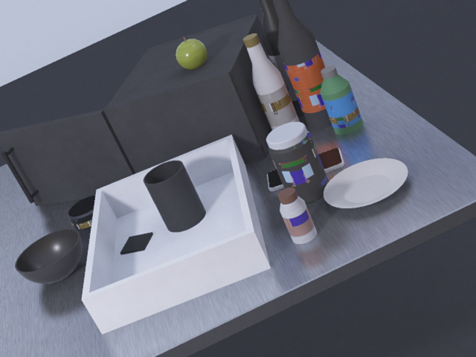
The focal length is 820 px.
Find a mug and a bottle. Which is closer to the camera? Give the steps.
Mug: pixel (175, 195), depth ≈ 150.8 cm
Bottle: pixel (296, 216), depth ≈ 132.9 cm
Comparison: 132.9 < 150.8
Answer: bottle
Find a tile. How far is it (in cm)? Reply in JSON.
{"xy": [136, 243], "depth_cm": 156.0}
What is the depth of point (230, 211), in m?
1.54
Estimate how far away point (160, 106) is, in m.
1.66
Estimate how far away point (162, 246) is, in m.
1.52
